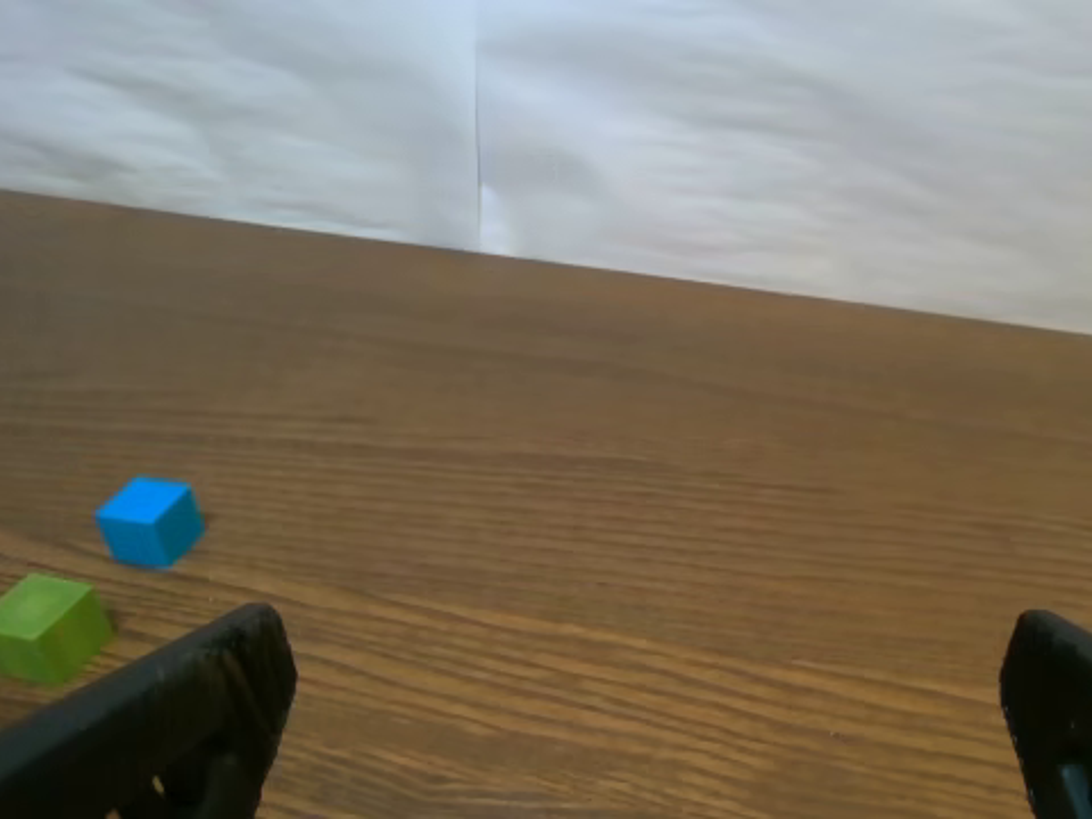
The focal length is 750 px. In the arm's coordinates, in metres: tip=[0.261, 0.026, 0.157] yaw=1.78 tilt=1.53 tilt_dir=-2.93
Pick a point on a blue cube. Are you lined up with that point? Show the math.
Blue cube: at (151, 522)
Spot straight below the gripper: below the image
Offset right in the image ≈ -0.201 m
Offset up in the image ≈ 0.170 m
Image right, in the arm's axes = (cos(yaw), sin(yaw)) = (cos(1.78), sin(1.78)) = (-0.208, 0.978)
Image up, in the arm's axes = (-sin(yaw), cos(yaw)) = (-0.978, -0.208)
Move = offset right · image right + offset up · image up = -0.201 · (-0.208, 0.978) + 0.170 · (-0.978, -0.208) = (-0.124, -0.232) m
Target = tip + move = (0.261, 0.026) + (-0.124, -0.232) = (0.137, -0.206) m
Distance to move = √((-0.124)² + (-0.232)²) = 0.263 m
Lined up (within 0.02 m)? 0.263 ≥ 0.02, so no
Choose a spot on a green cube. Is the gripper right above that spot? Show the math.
Green cube: at (39, 626)
Spot straight below the gripper: below the image
Offset right in the image ≈ -0.203 m
Offset up in the image ≈ 0.109 m
Image right, in the arm's axes = (cos(yaw), sin(yaw)) = (cos(1.78), sin(1.78)) = (-0.208, 0.978)
Image up, in the arm's axes = (-sin(yaw), cos(yaw)) = (-0.978, -0.208)
Move = offset right · image right + offset up · image up = -0.203 · (-0.208, 0.978) + 0.109 · (-0.978, -0.208) = (-0.064, -0.221) m
Target = tip + move = (0.261, 0.026) + (-0.064, -0.221) = (0.197, -0.195) m
Distance to move = √((-0.064)² + (-0.221)²) = 0.230 m
Lined up (within 0.02 m)? 0.230 ≥ 0.02, so no
